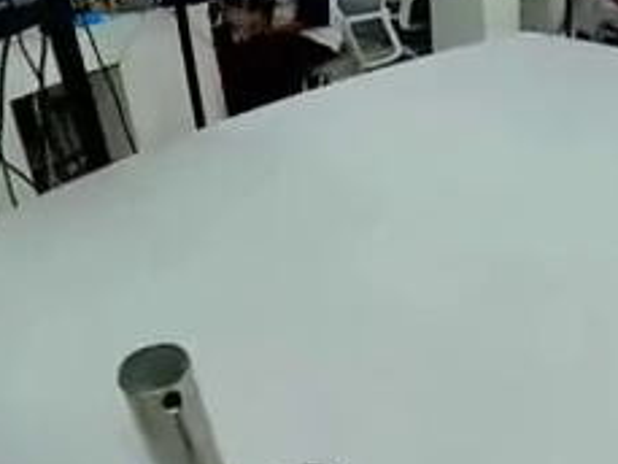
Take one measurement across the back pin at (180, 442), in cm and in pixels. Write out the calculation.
Actual span ~ 1.8 cm
Edges: (149, 455), (211, 430)
Apparent span = sqrt((211 - 149)**2 + (455 - 430)**2) = 67 px
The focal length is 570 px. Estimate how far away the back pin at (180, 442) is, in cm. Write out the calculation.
Distance = focal length * actual span / apparent span = 570 * 1.8 / 67 = 15.3 cm
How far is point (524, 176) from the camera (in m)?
0.355
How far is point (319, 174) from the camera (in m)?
0.396
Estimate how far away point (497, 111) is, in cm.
47.1
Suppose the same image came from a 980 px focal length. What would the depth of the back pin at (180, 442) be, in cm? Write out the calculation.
Distance = focal length * actual span / apparent span = 980 * 1.8 / 67 = 26.3 cm
